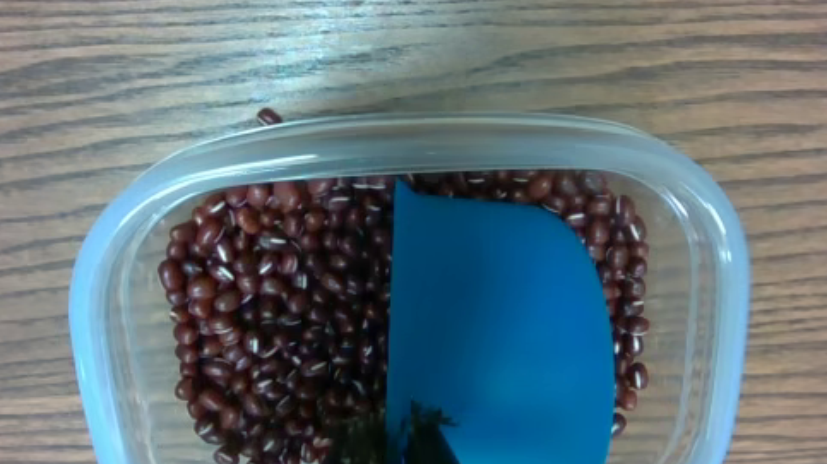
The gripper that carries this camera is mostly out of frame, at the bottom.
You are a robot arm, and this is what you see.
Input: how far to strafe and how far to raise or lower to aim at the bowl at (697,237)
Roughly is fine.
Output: The alignment correction needed for the bowl in the gripper's frame is 7 cm right and 2 cm up.
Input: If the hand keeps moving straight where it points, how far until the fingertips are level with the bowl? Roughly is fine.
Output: Along the gripper's pointing direction, the bowl lies ahead of the fingertips by 5 cm.
